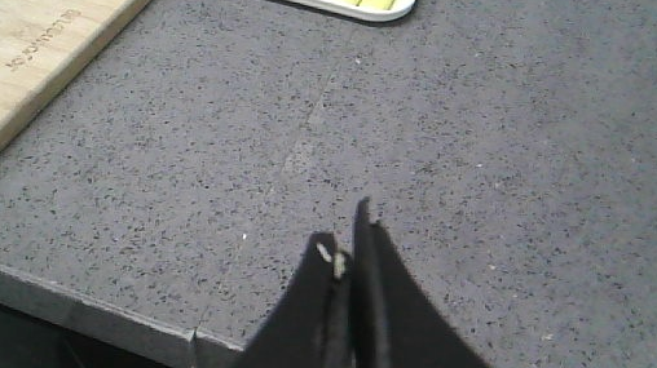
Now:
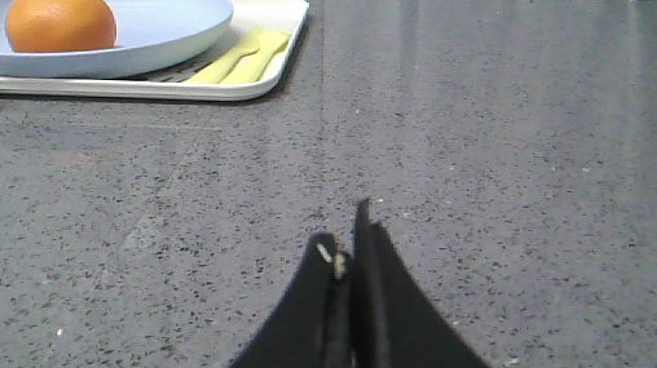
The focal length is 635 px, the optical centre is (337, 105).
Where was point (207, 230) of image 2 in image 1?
[343, 166]
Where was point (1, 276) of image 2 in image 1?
[202, 178]
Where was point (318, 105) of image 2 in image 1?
[444, 39]
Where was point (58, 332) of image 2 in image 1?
[243, 237]
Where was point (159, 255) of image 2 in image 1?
[309, 182]
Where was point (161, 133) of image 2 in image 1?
[310, 49]
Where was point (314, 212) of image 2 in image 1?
[426, 166]
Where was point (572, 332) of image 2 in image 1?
[597, 323]
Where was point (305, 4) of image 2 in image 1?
out of view
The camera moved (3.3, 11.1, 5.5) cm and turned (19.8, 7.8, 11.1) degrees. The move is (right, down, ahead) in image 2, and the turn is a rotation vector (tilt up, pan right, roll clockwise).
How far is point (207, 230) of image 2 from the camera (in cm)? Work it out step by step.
Same point in image 1: (343, 166)
Lens distortion: small
Without the rotation = (343, 166) rotated by (-19.8, -7.8, -11.1) degrees = (288, 411)
Shift in y = 411 - 230 = 181 px
Pixels from centre = 411 - 105 = 306 px
Depth = (focal length * move down - pixels from centre * move ahead) / shift = (635 * 11.1 - 306 * 5.5) / 181 = (7048.5 - 1683) / 181 = 5365.5 / 181 = 29.6 cm
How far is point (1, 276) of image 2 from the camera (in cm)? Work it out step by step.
Same point in image 1: (202, 178)
Lens distortion: small
Without the rotation = (202, 178) rotated by (-19.8, -7.8, -11.1) degrees = (129, 467)
Shift in y = 467 - 276 = 191 px
Pixels from centre = 467 - 105 = 362 px
Depth = (focal length * move down - pixels from centre * move ahead) / shift = (635 * 11.1 - 362 * 5.5) / 191 = (7048.5 - 1991) / 191 = 5057.5 / 191 = 26.5 cm
